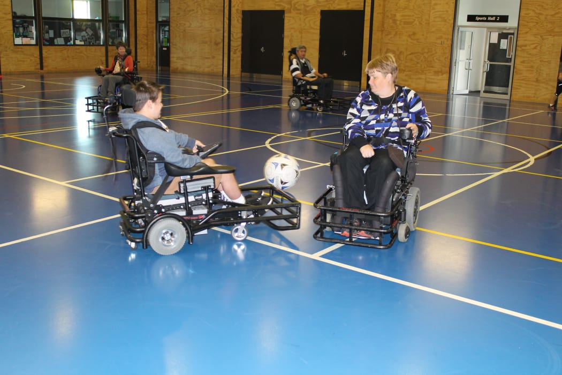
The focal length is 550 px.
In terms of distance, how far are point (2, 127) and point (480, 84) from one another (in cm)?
1670

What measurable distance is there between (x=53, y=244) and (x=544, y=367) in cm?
372

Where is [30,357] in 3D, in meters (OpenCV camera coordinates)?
(-1.35, 0.91, 2.96)

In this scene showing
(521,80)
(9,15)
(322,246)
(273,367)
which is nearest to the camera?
(273,367)

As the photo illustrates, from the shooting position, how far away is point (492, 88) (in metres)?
19.7

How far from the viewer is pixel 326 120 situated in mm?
12516

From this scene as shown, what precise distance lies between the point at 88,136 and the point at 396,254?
22.1ft

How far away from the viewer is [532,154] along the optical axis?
9141 millimetres

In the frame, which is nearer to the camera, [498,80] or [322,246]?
[322,246]

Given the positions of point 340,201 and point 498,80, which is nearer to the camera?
point 340,201

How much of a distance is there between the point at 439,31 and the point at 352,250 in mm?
16711

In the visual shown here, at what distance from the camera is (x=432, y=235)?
16.7ft

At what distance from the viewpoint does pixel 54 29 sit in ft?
78.0

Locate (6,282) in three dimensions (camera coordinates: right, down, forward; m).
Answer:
(-1.90, 0.66, 3.80)

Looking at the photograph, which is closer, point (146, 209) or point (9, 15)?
point (146, 209)

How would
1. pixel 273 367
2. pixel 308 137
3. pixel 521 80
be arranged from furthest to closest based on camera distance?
pixel 521 80 → pixel 308 137 → pixel 273 367

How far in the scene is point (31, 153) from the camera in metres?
7.96

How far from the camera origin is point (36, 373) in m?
2.82

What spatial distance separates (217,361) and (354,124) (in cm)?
278

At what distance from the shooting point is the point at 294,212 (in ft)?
16.0

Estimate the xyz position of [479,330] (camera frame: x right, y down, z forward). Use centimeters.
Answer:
(123, 88, 339)

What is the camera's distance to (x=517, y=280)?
4121 millimetres

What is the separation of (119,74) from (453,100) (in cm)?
1033
